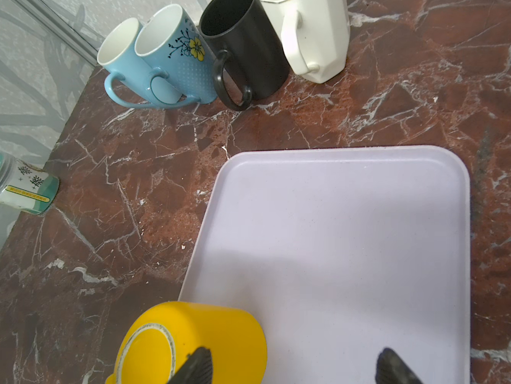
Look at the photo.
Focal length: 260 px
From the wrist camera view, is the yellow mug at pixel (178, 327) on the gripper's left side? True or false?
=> True.
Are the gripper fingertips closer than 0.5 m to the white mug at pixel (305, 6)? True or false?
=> True.
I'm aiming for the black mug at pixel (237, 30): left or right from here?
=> Left, I think.
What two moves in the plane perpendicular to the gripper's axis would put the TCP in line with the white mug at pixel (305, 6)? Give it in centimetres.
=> To center the white mug at pixel (305, 6) on the tool axis, the gripper moves 1.8 cm to the right and 13.9 cm up.
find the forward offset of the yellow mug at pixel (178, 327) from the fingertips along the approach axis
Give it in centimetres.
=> Looks like 6.2 cm.
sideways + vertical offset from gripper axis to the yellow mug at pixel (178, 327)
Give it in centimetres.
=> Move the gripper 7.3 cm to the left and 5.6 cm down.
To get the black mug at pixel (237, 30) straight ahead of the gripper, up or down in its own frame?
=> In the tool frame, the vertical direction toward the black mug at pixel (237, 30) is up.
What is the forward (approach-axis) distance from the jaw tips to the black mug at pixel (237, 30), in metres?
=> Around 0.277 m to go.
